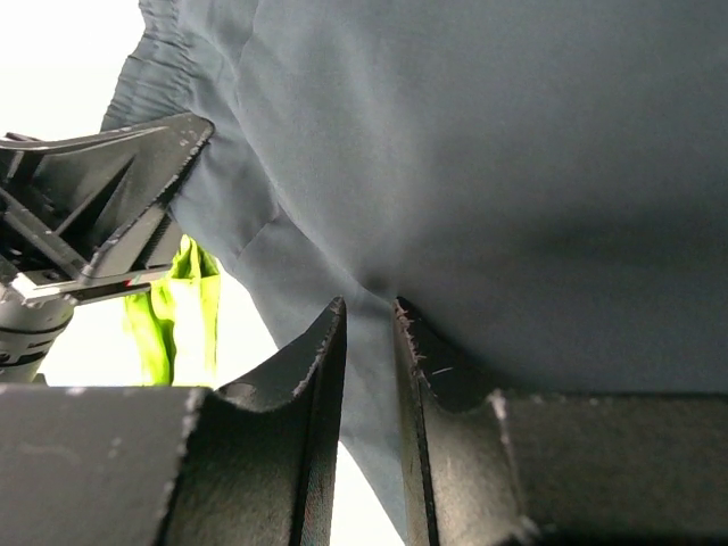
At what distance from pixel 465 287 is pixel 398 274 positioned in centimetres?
2.5

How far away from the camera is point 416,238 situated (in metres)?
0.134

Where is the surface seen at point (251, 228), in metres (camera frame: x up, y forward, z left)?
(0.025, 0.202, 0.053)

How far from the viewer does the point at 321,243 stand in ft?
0.546

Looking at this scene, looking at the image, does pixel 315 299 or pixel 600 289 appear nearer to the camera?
pixel 600 289

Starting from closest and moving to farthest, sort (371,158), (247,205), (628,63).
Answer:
(628,63)
(371,158)
(247,205)

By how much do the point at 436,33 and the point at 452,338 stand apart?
0.088 m

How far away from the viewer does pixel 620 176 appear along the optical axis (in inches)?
3.88

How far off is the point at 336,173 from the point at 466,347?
0.248 ft

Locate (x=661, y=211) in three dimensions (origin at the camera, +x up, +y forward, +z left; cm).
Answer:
(1.6, 9.6, -6.5)

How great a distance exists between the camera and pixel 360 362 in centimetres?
15.9

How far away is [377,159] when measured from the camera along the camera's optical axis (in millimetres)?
141

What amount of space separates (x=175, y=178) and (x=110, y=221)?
0.126 feet

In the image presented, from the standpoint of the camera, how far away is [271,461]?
5.4cm

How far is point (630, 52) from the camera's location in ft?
0.309

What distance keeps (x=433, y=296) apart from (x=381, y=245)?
0.025m

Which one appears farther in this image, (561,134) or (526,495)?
(561,134)

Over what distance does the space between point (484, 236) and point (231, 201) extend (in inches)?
5.06

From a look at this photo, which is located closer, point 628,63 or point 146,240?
point 628,63

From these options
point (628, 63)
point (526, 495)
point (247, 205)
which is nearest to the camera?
point (526, 495)

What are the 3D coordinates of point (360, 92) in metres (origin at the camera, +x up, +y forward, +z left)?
(0.063, 0.143, 0.002)

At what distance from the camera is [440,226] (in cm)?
12.8

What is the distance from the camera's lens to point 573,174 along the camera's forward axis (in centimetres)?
10.3
